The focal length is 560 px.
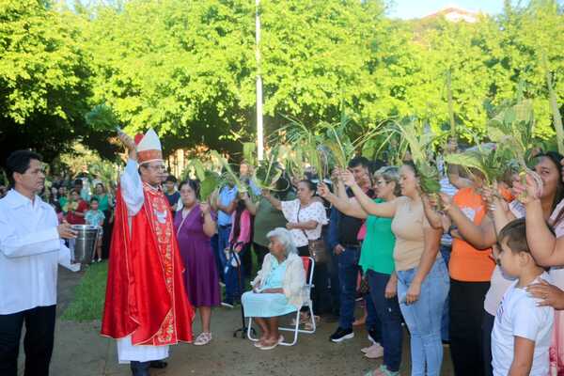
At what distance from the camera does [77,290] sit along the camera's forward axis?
9.70 metres

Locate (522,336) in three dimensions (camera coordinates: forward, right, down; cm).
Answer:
(279, 119, 74)

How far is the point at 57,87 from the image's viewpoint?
19.7 m

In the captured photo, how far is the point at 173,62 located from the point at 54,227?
14.5 m

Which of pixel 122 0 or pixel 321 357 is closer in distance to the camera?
pixel 321 357

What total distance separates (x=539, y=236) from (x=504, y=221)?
0.60m

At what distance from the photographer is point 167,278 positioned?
5.38m

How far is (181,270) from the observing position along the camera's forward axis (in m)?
5.61

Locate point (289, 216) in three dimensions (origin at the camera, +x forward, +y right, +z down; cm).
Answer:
(742, 11, 38)

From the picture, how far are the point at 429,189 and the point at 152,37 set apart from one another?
1779 centimetres

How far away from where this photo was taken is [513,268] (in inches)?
117

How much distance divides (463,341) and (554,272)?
48.6 inches

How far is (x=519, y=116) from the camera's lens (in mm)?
3633

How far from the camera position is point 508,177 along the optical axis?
3.51 meters

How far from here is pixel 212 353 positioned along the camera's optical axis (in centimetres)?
624

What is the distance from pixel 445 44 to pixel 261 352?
19.1 m

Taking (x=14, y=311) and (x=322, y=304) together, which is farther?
(x=322, y=304)

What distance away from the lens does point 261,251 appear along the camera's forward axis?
28.3 feet

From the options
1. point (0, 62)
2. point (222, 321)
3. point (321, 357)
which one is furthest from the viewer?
point (0, 62)

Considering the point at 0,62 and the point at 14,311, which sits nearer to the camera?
the point at 14,311

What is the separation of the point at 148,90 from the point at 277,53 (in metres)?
4.92

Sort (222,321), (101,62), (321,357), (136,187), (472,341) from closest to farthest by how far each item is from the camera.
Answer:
(472,341)
(136,187)
(321,357)
(222,321)
(101,62)

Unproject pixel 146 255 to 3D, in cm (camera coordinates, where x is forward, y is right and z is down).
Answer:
(522, -126, 62)
